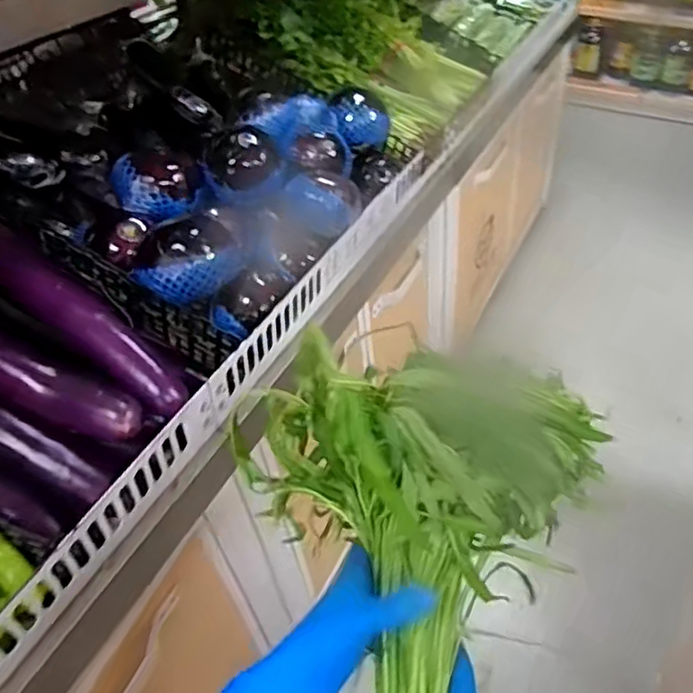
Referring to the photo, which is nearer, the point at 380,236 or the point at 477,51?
the point at 380,236

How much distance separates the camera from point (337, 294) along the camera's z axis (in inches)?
39.46

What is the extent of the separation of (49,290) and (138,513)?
0.954 ft

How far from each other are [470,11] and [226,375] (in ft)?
4.396

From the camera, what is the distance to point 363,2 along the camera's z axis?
149.8 cm

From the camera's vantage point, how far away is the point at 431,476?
444 mm

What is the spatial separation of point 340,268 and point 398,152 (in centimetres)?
35.3

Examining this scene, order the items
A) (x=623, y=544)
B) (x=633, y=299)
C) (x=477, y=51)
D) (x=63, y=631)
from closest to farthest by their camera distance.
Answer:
(x=63, y=631) → (x=477, y=51) → (x=623, y=544) → (x=633, y=299)

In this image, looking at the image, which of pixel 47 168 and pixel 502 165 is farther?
pixel 502 165

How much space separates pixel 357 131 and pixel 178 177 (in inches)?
12.70

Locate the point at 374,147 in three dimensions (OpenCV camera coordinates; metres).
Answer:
(0.056, -0.380, 1.124)

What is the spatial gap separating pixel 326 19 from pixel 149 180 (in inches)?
29.68

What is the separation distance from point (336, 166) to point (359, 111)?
0.428 ft

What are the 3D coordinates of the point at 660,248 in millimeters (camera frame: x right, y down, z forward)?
(1414, -441, 2523)

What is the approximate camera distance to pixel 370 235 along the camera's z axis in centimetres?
106.1

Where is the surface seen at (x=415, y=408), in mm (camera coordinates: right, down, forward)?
(55, 46, 466)

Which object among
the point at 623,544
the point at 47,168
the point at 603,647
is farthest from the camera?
the point at 623,544

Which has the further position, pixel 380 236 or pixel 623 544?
pixel 623 544

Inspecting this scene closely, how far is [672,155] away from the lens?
223.8 centimetres

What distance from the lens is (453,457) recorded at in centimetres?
44.5

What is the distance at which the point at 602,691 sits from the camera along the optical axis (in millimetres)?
1200

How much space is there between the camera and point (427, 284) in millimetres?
1408

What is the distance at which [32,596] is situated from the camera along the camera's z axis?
0.646 m
